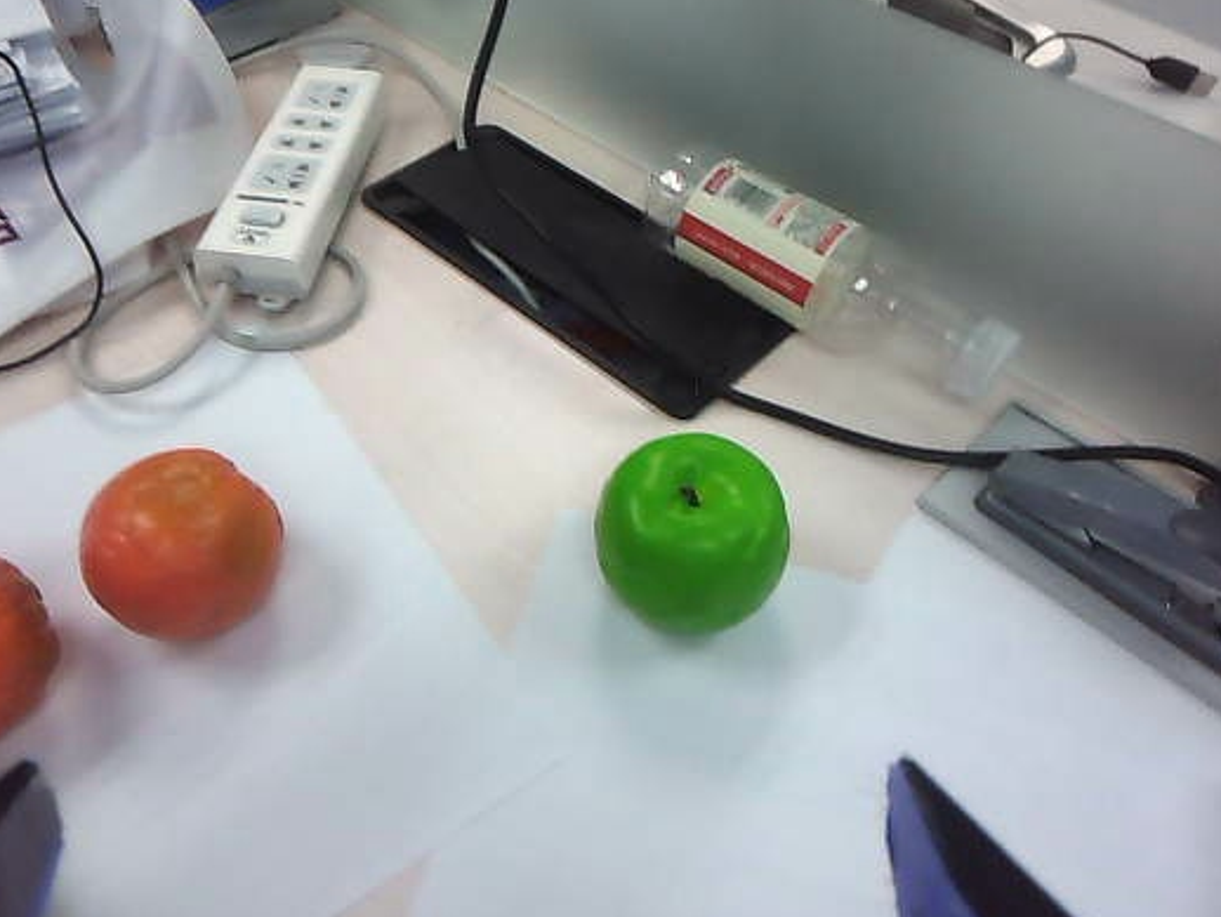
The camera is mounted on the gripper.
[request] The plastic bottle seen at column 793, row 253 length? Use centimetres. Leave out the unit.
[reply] 21.0
